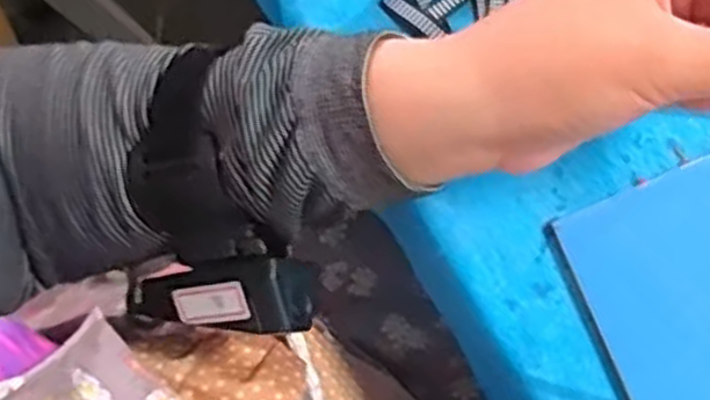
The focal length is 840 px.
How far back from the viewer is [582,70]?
25.8 centimetres

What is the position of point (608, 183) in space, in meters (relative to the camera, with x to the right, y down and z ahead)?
(0.112, -0.007, 0.357)

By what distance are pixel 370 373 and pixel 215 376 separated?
0.399 ft

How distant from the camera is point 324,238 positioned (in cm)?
56.1

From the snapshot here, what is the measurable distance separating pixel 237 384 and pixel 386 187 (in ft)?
0.424

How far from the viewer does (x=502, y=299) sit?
0.353 metres

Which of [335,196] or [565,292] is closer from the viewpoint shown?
[335,196]

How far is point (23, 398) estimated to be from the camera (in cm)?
25.6

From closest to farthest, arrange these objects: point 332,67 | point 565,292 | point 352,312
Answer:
1. point 332,67
2. point 565,292
3. point 352,312

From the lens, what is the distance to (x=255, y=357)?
1.311 feet

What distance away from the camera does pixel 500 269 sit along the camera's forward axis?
355 mm

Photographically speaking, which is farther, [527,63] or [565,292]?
[565,292]

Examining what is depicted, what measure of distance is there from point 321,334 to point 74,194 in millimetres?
169

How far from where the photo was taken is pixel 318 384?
1.386 ft

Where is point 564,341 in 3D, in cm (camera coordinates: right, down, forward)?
(8.9, 6.0, 34.8)

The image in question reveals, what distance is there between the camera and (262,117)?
1.004 feet

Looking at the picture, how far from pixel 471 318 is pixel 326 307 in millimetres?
205

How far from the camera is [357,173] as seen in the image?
0.986 feet

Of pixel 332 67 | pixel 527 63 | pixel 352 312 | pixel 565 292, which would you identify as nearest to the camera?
pixel 527 63

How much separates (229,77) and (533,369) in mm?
170

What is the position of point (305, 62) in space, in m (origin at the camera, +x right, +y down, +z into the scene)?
(-0.016, -0.049, 0.302)

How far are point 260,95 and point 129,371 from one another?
10.4 centimetres
